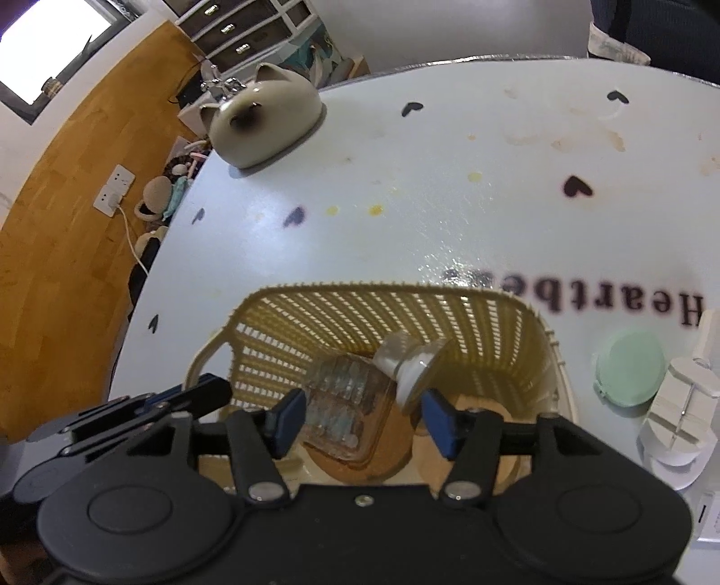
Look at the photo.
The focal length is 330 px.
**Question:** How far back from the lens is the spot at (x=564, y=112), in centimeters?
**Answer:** 26.1 cm.

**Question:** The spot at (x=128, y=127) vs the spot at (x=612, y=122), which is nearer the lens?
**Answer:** Closer: the spot at (x=612, y=122)

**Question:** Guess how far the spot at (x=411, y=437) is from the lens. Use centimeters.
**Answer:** Looks like 21.0 cm.

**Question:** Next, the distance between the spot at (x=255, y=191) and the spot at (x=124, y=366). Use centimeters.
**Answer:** It comes to 33.8 cm.

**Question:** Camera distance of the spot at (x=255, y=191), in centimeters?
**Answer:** Approximately 41.7 cm.

